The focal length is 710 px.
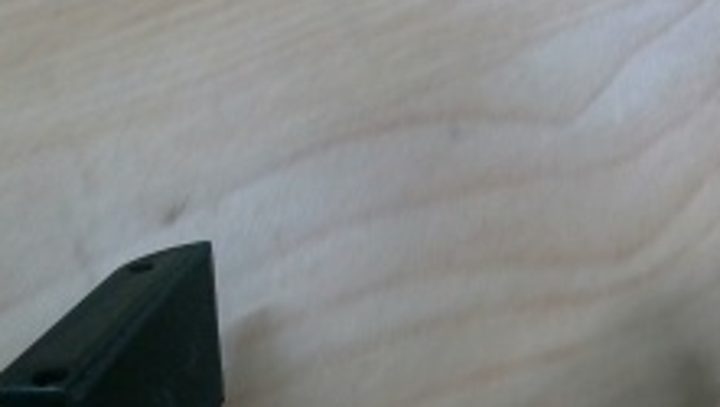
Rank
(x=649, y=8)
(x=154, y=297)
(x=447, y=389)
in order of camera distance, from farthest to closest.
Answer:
(x=649, y=8) > (x=447, y=389) > (x=154, y=297)

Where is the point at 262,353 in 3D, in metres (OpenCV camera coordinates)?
(-0.015, 0.023, 0.107)

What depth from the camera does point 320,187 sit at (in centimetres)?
11.6

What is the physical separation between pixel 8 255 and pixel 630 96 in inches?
4.11

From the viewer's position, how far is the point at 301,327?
0.108 m

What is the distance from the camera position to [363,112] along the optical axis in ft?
0.394

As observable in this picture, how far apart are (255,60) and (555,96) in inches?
2.02

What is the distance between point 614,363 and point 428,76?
0.056 meters

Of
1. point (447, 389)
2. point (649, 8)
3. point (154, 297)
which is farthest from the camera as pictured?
point (649, 8)

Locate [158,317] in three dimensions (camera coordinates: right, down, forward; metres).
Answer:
(-0.022, 0.012, 0.077)

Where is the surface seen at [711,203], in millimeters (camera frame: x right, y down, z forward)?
(57, 0, 110)

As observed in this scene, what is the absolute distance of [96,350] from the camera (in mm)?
68

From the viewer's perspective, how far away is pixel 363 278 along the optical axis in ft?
0.361

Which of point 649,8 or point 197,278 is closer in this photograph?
point 197,278

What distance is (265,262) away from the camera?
0.112m

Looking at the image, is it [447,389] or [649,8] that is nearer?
[447,389]

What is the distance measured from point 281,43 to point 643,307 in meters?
0.074

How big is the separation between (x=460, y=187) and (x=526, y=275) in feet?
0.058

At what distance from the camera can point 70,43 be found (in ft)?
0.422

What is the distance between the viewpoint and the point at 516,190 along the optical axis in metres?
0.113

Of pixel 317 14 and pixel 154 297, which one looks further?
pixel 317 14

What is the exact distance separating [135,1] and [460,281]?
7.6 cm

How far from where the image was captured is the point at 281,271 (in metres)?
0.111
